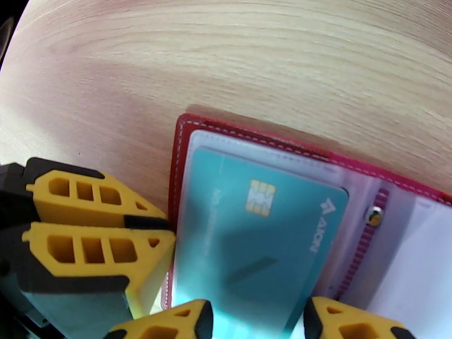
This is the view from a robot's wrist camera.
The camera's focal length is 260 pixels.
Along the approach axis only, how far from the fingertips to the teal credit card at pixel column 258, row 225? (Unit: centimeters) 1.4
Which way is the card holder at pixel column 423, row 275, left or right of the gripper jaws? right
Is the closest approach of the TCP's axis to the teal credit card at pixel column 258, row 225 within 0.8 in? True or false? false
